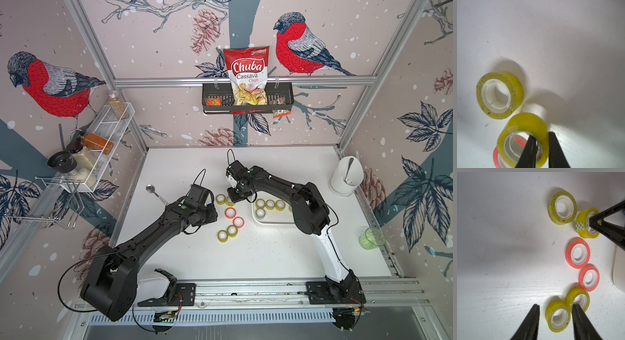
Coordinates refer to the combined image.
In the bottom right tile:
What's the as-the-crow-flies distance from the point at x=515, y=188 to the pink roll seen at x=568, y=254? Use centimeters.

12.8 centimeters

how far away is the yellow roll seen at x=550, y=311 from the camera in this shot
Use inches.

6.5 inches

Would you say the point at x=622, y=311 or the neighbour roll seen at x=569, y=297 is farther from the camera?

the point at x=622, y=311

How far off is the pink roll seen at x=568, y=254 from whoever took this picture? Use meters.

0.169 meters

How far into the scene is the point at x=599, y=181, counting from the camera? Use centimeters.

17.5 centimeters

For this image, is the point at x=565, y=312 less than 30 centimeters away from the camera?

yes

